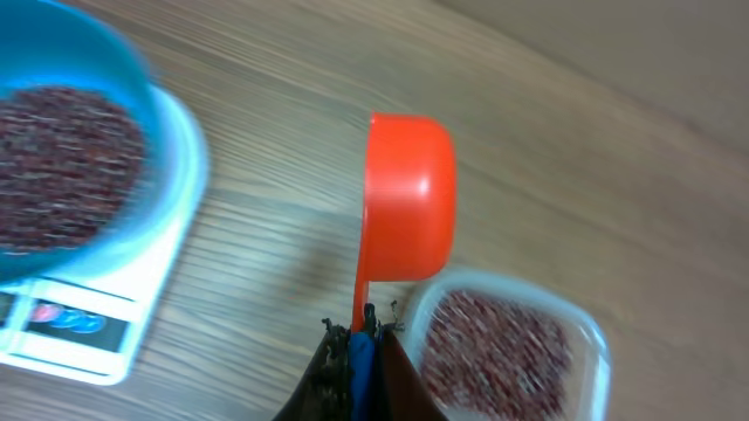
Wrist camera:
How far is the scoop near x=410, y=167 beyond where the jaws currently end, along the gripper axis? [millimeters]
38 millimeters.
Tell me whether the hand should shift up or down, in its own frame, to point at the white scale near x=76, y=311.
Down.
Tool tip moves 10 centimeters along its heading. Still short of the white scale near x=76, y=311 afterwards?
Yes.
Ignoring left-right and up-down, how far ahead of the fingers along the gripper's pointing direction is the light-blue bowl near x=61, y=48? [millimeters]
197 millimeters.
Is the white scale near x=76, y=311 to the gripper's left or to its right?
Left.
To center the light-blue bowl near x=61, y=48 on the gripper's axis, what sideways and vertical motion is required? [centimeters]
Left: 20.7 centimeters, then up: 6.4 centimeters.
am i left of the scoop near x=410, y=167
Yes.
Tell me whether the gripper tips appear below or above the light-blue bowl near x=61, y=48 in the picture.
Below.
